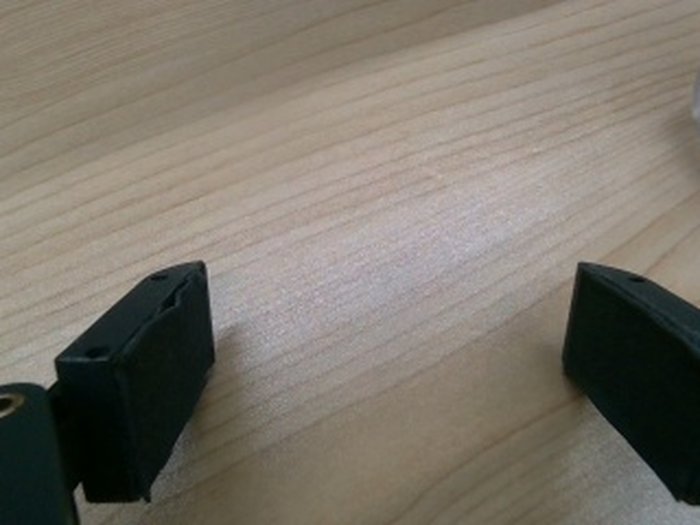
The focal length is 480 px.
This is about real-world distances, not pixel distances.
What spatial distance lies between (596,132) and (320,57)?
0.09 m

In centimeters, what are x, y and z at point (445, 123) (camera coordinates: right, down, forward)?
(2.7, -4.0, 13.6)

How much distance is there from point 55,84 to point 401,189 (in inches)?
4.37

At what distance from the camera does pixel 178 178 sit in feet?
0.41

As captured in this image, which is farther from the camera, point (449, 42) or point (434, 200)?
point (449, 42)

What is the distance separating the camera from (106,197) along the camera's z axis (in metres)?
0.12

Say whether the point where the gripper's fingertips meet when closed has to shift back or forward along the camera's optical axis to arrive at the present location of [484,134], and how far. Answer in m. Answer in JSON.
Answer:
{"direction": "forward", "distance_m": 0.021}

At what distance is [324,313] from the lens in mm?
107

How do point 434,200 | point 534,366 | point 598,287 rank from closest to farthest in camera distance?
point 598,287 → point 534,366 → point 434,200

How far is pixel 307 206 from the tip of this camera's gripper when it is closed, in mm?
29

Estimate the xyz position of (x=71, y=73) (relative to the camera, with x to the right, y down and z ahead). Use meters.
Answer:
(-0.087, -0.059, 0.144)

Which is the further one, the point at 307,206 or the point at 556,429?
the point at 307,206

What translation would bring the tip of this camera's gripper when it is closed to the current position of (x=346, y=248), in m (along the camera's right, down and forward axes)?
(-0.009, -0.010, 0.003)

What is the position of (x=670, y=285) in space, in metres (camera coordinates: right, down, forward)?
(0.075, 0.005, 0.112)

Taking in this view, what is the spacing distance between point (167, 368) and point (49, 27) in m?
0.15

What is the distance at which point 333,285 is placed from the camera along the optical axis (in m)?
0.11

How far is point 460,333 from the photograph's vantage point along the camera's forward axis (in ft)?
0.34

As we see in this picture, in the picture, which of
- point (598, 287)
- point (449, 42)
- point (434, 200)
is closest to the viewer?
point (598, 287)

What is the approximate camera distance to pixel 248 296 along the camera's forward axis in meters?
0.11

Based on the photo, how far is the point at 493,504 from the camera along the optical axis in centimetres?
8.9

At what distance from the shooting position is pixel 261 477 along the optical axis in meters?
0.09

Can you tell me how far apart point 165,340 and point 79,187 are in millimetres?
75

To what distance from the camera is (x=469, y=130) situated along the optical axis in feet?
0.44

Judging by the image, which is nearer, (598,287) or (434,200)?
(598,287)

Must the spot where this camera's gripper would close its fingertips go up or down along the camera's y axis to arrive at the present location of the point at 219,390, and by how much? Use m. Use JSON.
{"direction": "down", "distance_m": 0.020}

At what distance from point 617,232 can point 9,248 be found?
0.15 metres

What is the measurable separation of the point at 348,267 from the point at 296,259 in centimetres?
1.3
